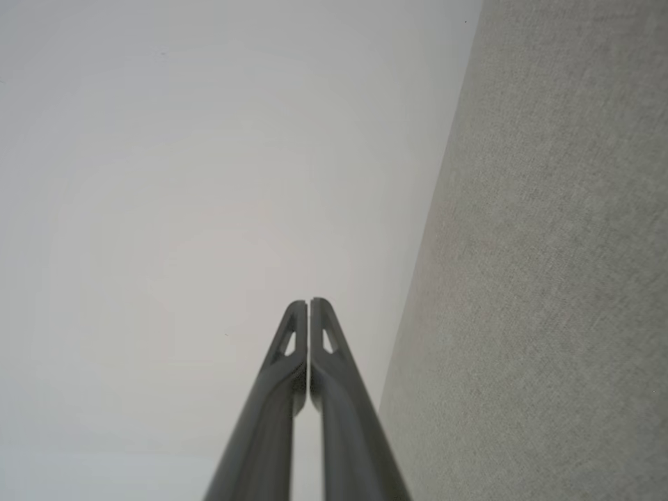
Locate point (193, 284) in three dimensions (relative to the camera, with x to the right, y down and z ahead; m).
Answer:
(-0.264, 0.063, 0.627)

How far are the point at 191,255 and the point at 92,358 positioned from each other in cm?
33.7

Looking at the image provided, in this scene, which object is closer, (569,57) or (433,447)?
(569,57)

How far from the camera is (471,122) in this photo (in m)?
0.317

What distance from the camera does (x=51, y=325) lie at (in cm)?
62.4

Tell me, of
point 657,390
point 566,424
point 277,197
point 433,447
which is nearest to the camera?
point 657,390

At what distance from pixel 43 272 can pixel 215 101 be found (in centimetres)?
45.0

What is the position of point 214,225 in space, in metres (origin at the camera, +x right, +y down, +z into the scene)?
(-0.208, -0.043, 0.586)

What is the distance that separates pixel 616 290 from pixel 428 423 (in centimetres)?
25.9

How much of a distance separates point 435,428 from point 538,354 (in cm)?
17.8

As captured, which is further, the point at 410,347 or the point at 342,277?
the point at 342,277

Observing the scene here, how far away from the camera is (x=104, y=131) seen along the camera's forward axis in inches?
19.22

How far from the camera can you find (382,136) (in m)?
0.542

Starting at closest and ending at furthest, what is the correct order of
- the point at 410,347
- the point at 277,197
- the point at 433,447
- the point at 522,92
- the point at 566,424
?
the point at 566,424
the point at 522,92
the point at 433,447
the point at 410,347
the point at 277,197

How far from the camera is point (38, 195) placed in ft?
1.699

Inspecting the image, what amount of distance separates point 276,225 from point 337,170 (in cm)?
14.3

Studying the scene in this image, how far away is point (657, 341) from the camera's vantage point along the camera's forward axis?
142mm

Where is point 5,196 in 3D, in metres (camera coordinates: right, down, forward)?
(-0.542, -0.090, 0.510)

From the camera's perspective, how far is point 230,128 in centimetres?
51.6

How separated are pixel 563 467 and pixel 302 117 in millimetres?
490

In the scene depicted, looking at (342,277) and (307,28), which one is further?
(342,277)

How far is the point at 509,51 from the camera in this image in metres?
0.258

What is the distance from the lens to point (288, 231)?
608mm
